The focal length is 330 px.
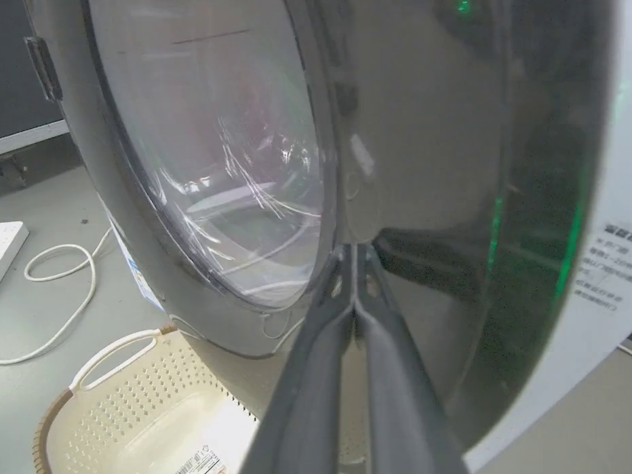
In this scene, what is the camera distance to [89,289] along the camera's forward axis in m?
0.74

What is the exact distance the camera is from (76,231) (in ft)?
2.93

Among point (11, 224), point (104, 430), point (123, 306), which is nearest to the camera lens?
point (104, 430)

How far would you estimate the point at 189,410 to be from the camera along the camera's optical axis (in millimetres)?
551

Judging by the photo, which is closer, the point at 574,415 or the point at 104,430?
the point at 104,430

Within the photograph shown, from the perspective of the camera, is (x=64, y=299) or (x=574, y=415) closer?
(x=574, y=415)

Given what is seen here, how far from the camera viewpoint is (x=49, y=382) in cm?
58.1

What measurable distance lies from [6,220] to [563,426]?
137.2cm

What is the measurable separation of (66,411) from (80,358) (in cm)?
23.9

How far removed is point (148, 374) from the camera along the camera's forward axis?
19.79 inches

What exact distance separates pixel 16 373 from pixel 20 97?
0.72 m

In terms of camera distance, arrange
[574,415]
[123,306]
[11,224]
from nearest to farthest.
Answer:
[574,415]
[123,306]
[11,224]

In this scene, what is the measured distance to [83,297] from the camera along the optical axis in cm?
72.6

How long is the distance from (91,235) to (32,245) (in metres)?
0.13

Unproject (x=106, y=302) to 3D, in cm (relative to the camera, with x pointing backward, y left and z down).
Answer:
(-71.5, 43.3, 13.6)

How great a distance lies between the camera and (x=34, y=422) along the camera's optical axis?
52.9 centimetres

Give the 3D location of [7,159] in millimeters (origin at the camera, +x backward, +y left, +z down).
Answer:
(-971, 869, -218)

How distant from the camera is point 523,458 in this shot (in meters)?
0.50

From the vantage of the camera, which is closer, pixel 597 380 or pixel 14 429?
pixel 14 429

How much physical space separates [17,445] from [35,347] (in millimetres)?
181

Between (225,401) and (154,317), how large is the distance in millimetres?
244

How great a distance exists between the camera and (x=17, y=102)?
891 millimetres

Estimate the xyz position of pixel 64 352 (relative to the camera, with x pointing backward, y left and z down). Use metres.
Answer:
(-0.625, 0.455, 0.210)
